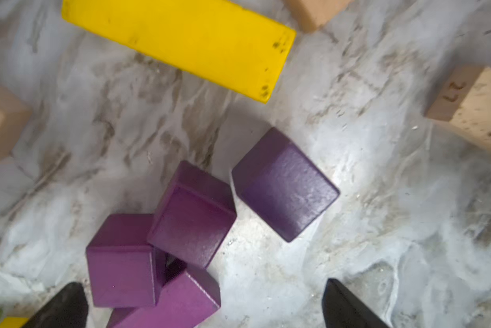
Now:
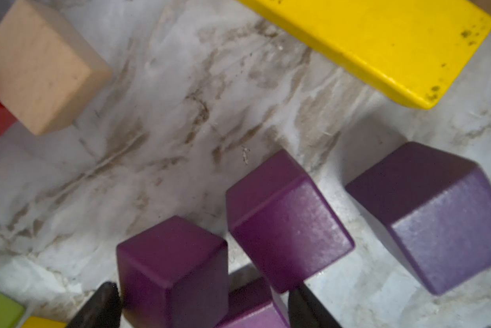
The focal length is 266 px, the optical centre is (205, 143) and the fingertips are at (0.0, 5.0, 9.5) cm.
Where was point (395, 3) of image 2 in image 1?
[220, 30]
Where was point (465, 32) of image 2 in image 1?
[275, 43]
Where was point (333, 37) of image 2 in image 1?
[181, 62]
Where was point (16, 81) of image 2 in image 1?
out of view
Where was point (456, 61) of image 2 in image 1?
[274, 65]
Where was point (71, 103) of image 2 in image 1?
out of view
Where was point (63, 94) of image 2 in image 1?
out of view
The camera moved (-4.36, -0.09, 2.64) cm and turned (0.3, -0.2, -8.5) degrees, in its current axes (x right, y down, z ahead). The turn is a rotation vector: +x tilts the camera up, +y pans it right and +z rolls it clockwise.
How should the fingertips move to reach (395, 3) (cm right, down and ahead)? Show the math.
In image 1: (220, 30)
Lens distortion: small
With the camera's turn undone = (220, 30) rotated by (-0.3, 0.2, 8.5) degrees = (237, 35)
Parallax in x = 237 - 395 = -158 px
Pixels from centre = 237 - 205 = 32 px
Depth = (focal length * move right - pixels from centre * move ahead) / parallax = (266 * (-4.36) - 32 * 2.64) / (-158) = (-1159.76 - 84.48) / (-158) = -1244.24 / (-158) = 7.9 cm
Right of the camera: about 5.6 cm
Down from the camera: about -3.9 cm
From the fingertips = (right, down, depth) - fingertips = (5.6, -3.9, 7.9) - (0.0, 5.0, 9.5) = (5.6, -8.9, -1.6) cm
Between the fingers? no
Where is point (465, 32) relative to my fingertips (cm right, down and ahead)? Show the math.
In image 1: (275, 43)
Lens distortion: small
With the camera's turn undone = (275, 43) rotated by (-0.3, 0.2, 8.5) degrees = (290, 56)
Parallax in x = 290 - 465 = -175 px
Pixels from centre = 290 - 205 = 85 px
Depth = (focal length * move right - pixels from centre * move ahead) / parallax = (266 * (-4.36) - 85 * 2.64) / (-175) = (-1159.76 - 224.4) / (-175) = -1384.16 / (-175) = 7.9 cm
Right of the camera: about 7.7 cm
Down from the camera: about -3.1 cm
From the fingertips = (right, down, depth) - fingertips = (7.7, -3.1, 7.9) - (0.0, 5.0, 9.5) = (7.7, -8.1, -1.6) cm
Between the fingers? no
